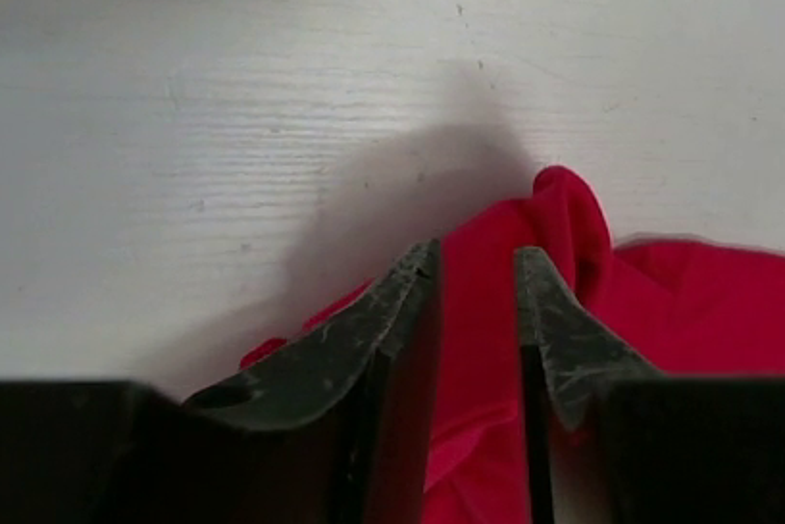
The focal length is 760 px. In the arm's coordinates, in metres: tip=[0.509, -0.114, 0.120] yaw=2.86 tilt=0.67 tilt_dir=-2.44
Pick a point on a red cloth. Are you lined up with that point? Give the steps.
Red cloth: pixel (699, 305)
Spot straight below the gripper: (363, 136)
Error right in the picture: about 0.130 m
Error up in the picture: about -0.084 m
Picture right, in the arm's axes = (cos(yaw), sin(yaw)) = (cos(2.86), sin(2.86)) = (-0.961, 0.278)
Picture up, in the arm's axes = (-sin(yaw), cos(yaw)) = (-0.278, -0.961)
Move = error right * picture right + error up * picture up = 0.130 * (-0.961, 0.278) + (-0.084) * (-0.278, -0.961) = (-0.102, 0.117) m
New position = tip + move = (0.509, -0.114) + (-0.102, 0.117) = (0.407, 0.003) m
Length of the move = sqrt((-0.102)^2 + 0.117^2) = 0.155 m
Lined up (within 0.02 m)? 0.155 >= 0.02, so no
